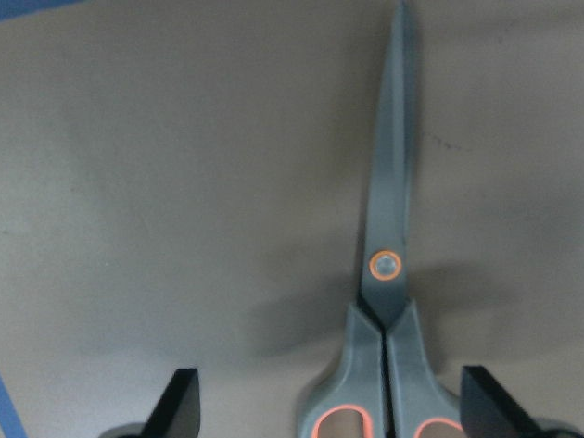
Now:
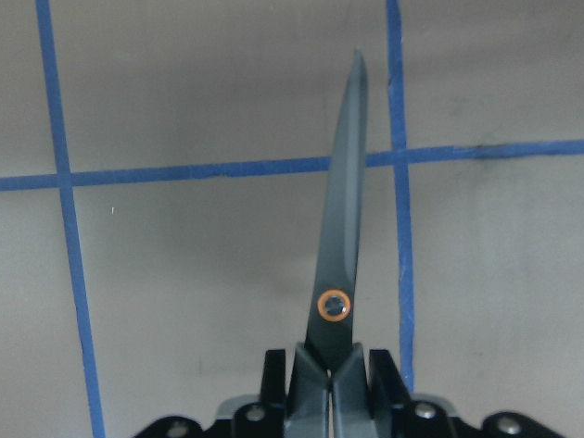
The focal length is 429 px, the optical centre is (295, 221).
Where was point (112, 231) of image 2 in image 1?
out of view
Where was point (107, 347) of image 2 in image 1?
[26, 366]
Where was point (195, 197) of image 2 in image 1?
[125, 41]
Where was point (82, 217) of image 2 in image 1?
out of view
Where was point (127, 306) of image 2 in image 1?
[41, 289]
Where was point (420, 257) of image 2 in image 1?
out of view
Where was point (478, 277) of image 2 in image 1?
out of view
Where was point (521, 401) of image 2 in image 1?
out of view
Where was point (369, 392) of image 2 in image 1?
on the gripper
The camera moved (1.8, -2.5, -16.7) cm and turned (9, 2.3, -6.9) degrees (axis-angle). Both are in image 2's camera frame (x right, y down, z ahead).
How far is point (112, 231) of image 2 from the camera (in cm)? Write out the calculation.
Same point in image 1: out of view, so can't triangulate
Depth by eye ≈ 31.4 cm
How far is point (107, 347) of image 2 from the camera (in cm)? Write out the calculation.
Same point in image 1: (26, 366)
Lens distortion: small
Corrected for the turn = (26, 366) rotated by (-9, -2.3, 6.9) degrees = (-38, 412)
Parallax in x = -38 - 107 = -145 px
Pixels from centre = -38 - 295 = -333 px
Depth = (focal length * move right - pixels from centre * move ahead) / parallax = (429 * 1.8 - (-333) * (-16.7)) / (-145) = (772.2 - 5561.1) / (-145) = -4788.9 / (-145) = 33.0 cm
